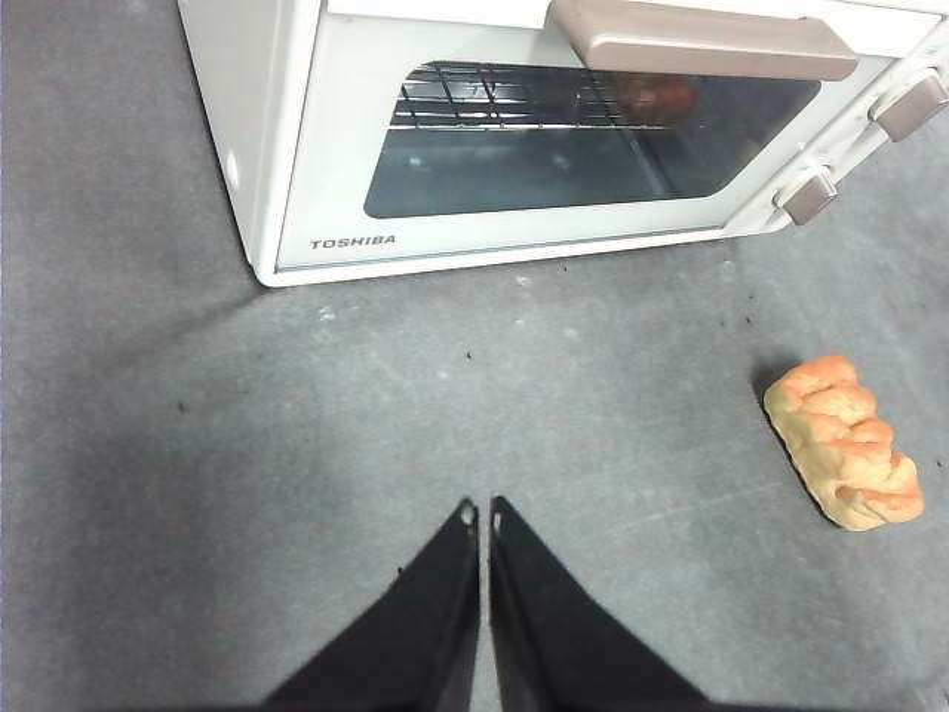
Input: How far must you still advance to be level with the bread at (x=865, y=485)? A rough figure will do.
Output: 22 cm
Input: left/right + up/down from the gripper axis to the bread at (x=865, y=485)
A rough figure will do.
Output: right: 21 cm; down: 13 cm
